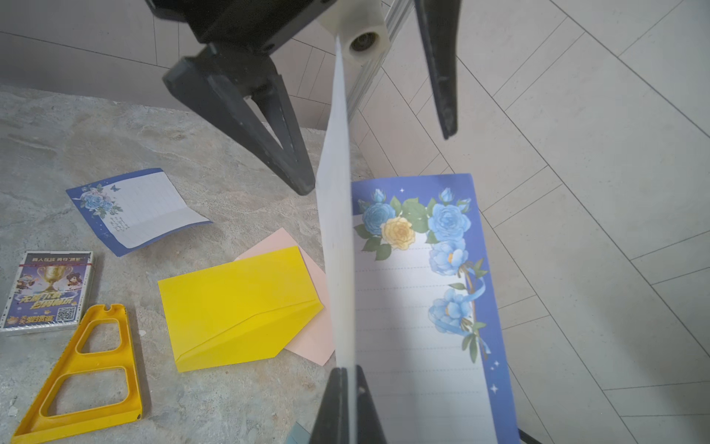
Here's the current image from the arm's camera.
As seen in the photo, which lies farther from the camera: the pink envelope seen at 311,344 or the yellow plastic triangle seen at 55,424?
the pink envelope
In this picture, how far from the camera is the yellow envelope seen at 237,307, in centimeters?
39.3 centimeters
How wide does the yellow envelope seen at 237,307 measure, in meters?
0.151 meters
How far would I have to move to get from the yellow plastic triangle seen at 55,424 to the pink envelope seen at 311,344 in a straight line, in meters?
0.291 meters
